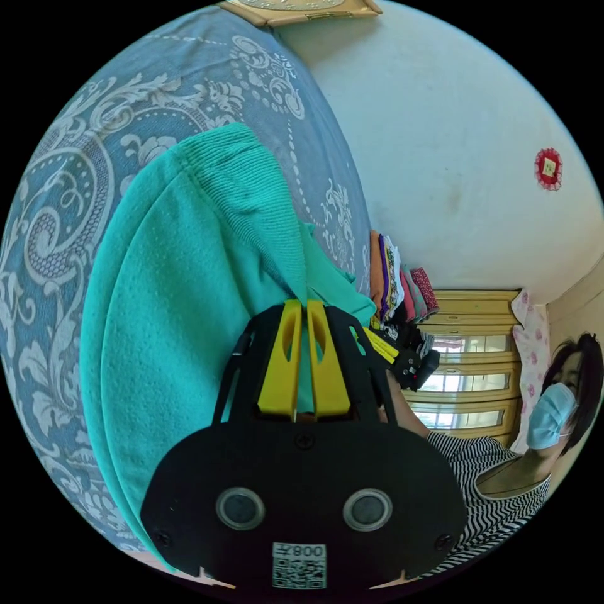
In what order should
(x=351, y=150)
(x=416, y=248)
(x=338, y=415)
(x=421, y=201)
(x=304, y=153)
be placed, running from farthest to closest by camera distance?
(x=416, y=248) → (x=421, y=201) → (x=351, y=150) → (x=304, y=153) → (x=338, y=415)

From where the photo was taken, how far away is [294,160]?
0.220m

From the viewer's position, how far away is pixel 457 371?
1278 mm

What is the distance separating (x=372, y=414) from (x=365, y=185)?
938 millimetres

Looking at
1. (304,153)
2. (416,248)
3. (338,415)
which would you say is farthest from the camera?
(416,248)

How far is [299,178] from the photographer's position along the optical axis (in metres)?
0.238

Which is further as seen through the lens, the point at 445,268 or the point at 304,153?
the point at 445,268

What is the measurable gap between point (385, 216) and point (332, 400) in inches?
42.47

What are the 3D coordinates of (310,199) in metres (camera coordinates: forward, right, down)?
(0.271, 0.012, -0.183)

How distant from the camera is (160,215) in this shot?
69 mm

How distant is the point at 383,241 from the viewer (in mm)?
861

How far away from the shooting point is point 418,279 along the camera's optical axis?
1.200 metres

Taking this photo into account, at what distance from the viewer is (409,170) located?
1.834 feet

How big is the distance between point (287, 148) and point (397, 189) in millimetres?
756

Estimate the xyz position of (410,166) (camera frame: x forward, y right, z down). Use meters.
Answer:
(0.538, 0.466, -0.607)

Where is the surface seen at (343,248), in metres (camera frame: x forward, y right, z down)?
(0.443, 0.105, -0.151)

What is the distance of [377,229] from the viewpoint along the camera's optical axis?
99.0 centimetres

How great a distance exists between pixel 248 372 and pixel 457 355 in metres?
2.022

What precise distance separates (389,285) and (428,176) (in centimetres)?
57.0

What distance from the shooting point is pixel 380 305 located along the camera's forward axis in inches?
32.18

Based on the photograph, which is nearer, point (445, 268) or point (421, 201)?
point (421, 201)

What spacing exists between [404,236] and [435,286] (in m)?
0.935

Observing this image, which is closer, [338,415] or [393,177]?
[338,415]
